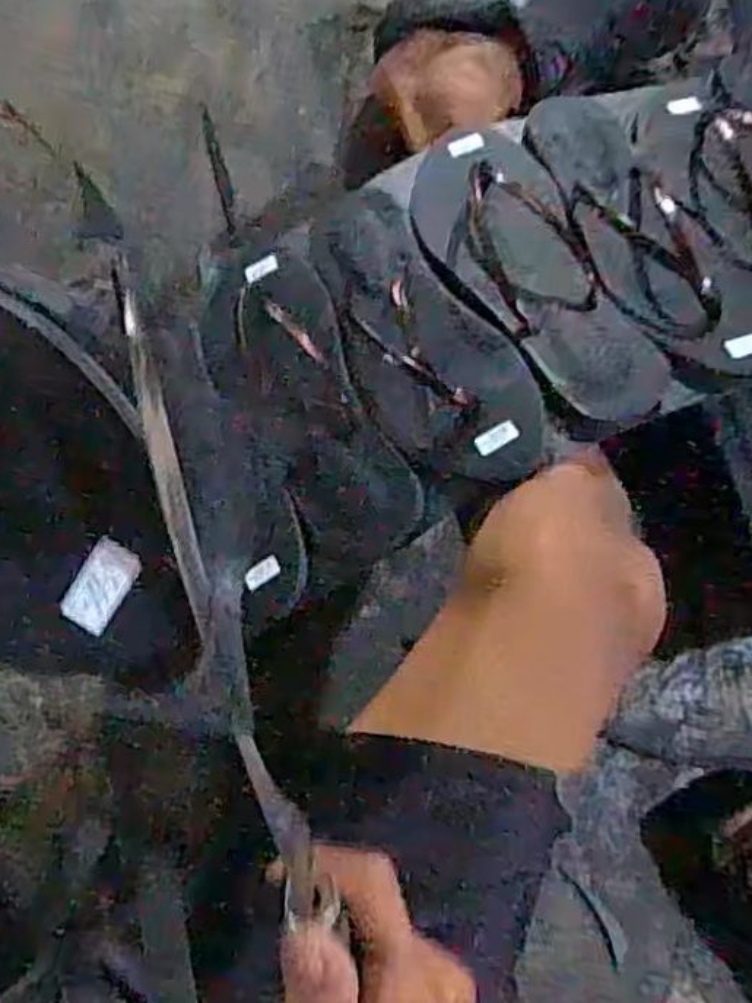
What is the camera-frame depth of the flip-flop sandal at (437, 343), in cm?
55.2
